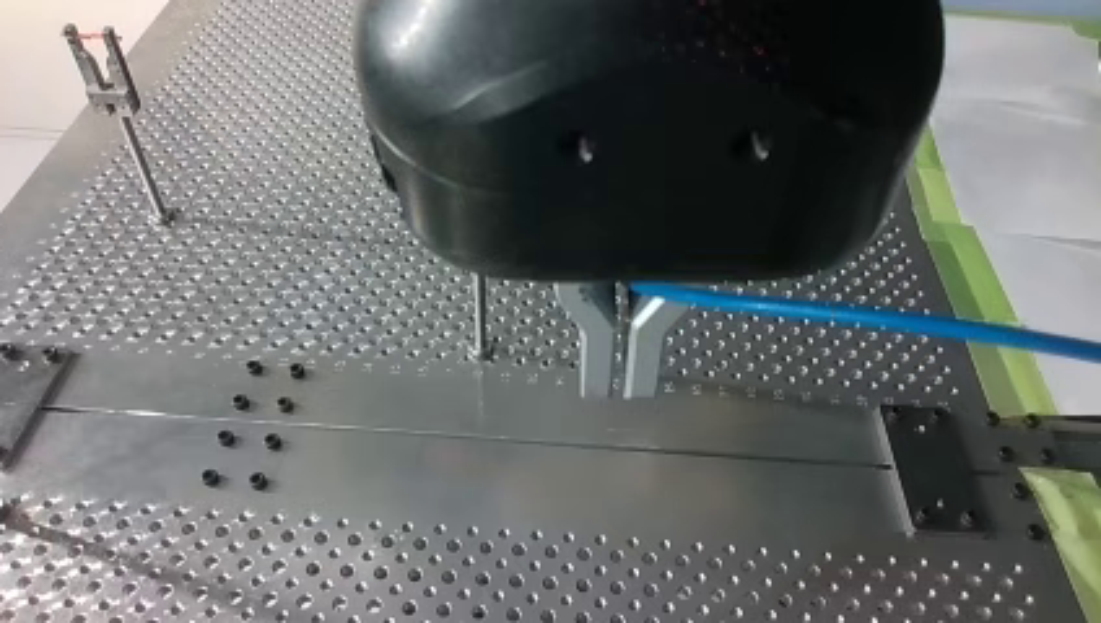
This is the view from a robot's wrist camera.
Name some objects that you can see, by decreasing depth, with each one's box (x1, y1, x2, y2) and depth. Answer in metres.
metal post: [119, 117, 171, 226]; 0.661 m
green tape: [906, 130, 1057, 415]; 0.592 m
metal post: [473, 273, 491, 361]; 0.580 m
metal clamp stand: [62, 23, 174, 226]; 0.573 m

